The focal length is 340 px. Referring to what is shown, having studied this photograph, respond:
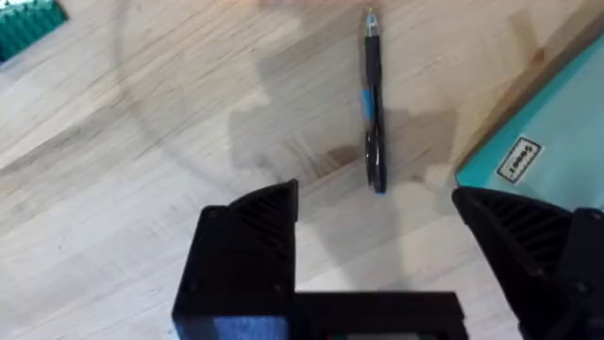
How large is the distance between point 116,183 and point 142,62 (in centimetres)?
10.4

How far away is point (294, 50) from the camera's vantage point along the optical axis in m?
0.26

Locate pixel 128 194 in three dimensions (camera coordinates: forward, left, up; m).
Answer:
(0.295, 0.146, -0.018)

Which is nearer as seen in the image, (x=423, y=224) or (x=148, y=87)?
(x=148, y=87)

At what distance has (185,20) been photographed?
0.823 feet

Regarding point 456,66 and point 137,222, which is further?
point 137,222

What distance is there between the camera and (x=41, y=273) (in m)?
0.32

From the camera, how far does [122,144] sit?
0.918 ft

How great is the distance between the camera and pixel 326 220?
12.37 inches

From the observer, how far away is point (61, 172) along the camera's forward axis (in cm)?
28.5

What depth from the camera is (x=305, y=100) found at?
275 mm

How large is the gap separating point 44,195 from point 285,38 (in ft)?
0.79

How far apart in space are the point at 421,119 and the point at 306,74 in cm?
10.3

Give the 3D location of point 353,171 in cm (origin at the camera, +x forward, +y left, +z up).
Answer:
(29.9, -4.7, 0.2)

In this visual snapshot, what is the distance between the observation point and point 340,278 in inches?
13.30

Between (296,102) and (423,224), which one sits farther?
(423,224)

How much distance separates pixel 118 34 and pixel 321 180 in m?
0.19

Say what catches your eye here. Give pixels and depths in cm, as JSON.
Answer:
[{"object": "pen", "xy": [372, 104], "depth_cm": 27.2}, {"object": "bag", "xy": [546, 132], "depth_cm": 24.8}]
